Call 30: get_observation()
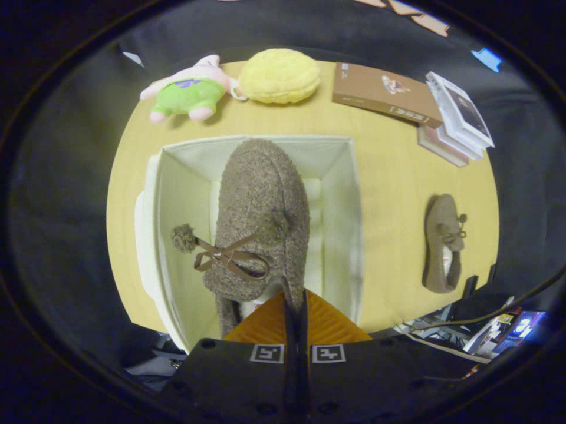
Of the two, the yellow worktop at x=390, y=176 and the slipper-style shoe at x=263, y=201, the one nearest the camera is the slipper-style shoe.
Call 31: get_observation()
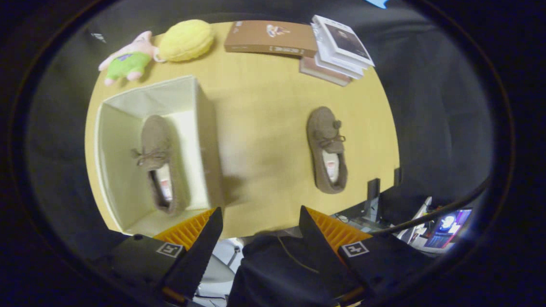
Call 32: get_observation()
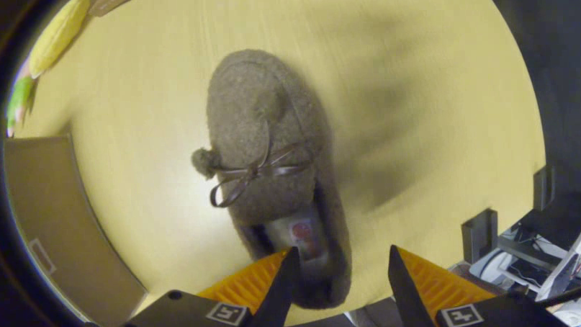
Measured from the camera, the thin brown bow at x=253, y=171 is 13.9 cm away.
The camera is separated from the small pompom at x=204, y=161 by 14.8 cm.
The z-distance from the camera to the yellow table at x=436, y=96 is 20.5 cm.
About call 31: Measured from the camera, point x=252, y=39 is 32.3 cm away.
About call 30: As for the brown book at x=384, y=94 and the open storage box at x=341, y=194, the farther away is the brown book.
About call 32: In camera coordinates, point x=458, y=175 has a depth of 21.7 cm.
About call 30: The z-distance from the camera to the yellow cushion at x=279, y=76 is 25.6 cm.
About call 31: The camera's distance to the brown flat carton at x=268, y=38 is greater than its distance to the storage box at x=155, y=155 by 8.1 cm.
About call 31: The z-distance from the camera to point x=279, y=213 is 36.5 cm.
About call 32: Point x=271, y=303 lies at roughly 9.0 cm from the camera.
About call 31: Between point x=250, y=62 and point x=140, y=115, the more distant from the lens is point x=250, y=62.
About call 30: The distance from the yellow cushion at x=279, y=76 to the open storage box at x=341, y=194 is 26.3 cm.
